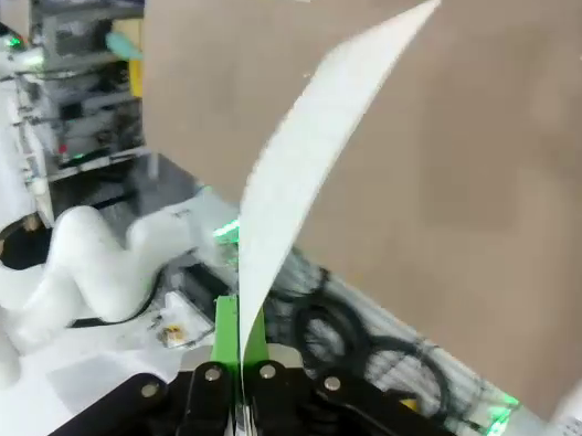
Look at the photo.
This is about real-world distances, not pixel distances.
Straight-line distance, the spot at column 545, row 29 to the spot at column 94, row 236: 76.5cm.
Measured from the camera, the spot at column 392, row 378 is 74.5cm away.
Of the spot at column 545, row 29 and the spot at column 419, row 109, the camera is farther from the spot at column 419, row 109.
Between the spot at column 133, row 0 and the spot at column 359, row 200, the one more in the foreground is the spot at column 359, row 200.
